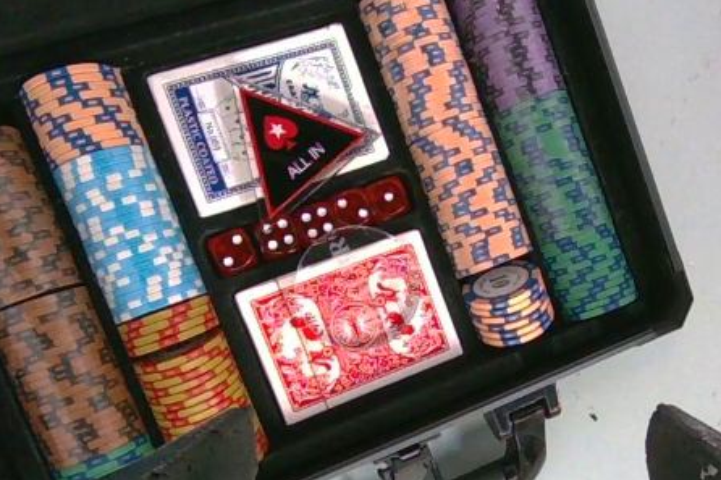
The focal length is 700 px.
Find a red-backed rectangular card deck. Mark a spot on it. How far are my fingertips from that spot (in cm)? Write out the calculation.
Where the fingertips would meet: at (448, 421), depth: about 14.9 cm
Red-backed rectangular card deck: at (348, 322), depth: about 32.2 cm
Ahead = object depth - fingertip depth = 32.2 - 14.9 = 17.3 cm
Right of the fingertips: about -4.8 cm
Down from the fingertips: about -2.4 cm
Distance = sqrt(ahead^2 + right^2 + down^2) = sqrt(17.3^2 + (-4.8)^2 + (-2.4)^2) = 18.1 cm
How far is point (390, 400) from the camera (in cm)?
32.9
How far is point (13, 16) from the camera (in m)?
0.261
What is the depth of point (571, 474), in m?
0.386
